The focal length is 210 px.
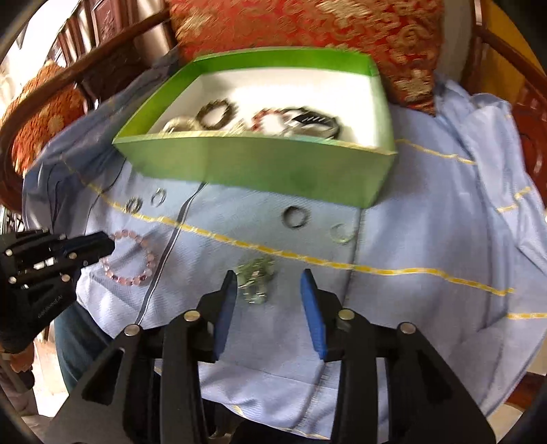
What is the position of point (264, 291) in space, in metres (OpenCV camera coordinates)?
(-0.006, 0.054, 0.163)

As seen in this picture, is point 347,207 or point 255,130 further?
point 255,130

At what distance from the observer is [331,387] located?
11.5 centimetres

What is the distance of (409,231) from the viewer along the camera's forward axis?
162 mm

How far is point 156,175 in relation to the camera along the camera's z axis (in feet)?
0.750

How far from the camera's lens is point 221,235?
0.623ft

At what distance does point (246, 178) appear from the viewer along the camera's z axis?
190 mm

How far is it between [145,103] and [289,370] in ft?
1.069

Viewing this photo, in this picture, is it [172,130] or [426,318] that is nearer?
[426,318]

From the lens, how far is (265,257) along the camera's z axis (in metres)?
0.176

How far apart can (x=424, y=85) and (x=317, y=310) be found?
12.45 inches

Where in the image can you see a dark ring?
(296, 217)

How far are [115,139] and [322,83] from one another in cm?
28.3

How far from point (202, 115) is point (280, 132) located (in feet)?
0.425

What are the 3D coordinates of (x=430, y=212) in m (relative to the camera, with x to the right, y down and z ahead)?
(0.157, -0.011, 0.165)

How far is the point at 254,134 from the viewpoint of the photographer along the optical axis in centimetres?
13.7

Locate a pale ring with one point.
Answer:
[342, 234]

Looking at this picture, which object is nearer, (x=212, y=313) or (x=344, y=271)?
(x=212, y=313)

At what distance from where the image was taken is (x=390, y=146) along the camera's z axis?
119 mm
